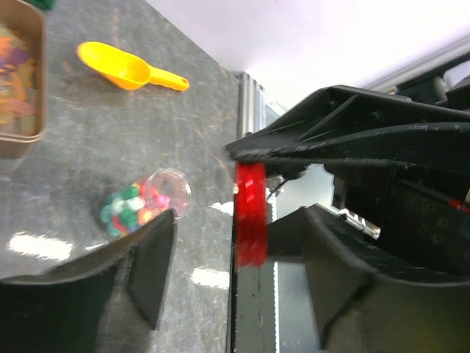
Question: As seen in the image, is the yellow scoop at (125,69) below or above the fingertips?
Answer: Above.

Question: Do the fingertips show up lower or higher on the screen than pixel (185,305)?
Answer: Higher.

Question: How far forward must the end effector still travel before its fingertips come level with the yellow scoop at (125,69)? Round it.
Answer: 14 inches.

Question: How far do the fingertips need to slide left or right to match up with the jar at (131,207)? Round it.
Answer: 5 inches to the left.

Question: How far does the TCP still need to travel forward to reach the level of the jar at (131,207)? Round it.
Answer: 5 inches.

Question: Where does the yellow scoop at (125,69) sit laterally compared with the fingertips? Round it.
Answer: 7 inches to the left.

